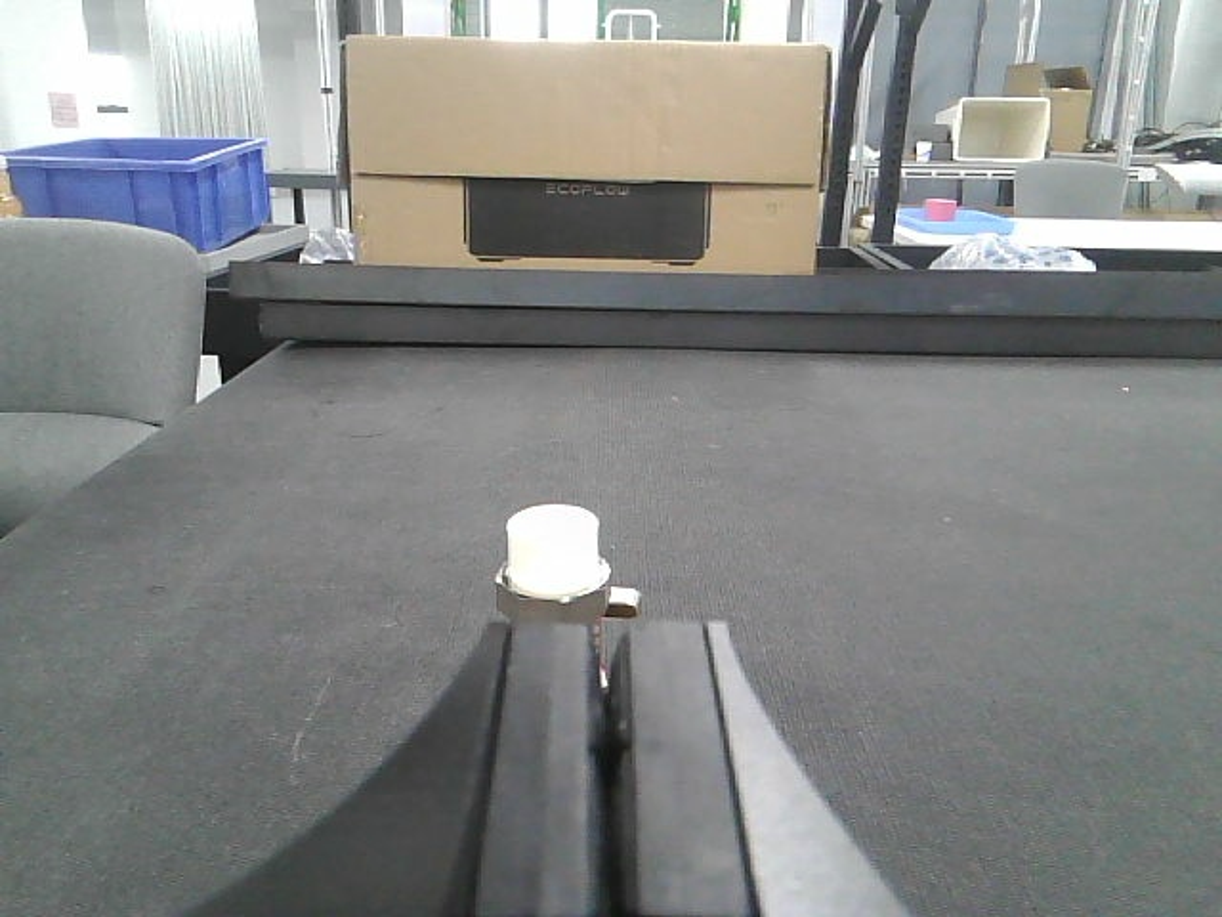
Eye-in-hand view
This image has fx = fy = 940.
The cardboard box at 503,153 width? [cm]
The real-world width of the cardboard box at 503,153 is close to 21.0 centimetres.
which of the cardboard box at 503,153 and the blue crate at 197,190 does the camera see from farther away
Of the cardboard box at 503,153 and the blue crate at 197,190, the more distant from the viewpoint is the blue crate.
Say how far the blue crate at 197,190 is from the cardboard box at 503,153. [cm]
The estimated distance from the cardboard box at 503,153 to the blue crate at 197,190 is 62.8 centimetres.
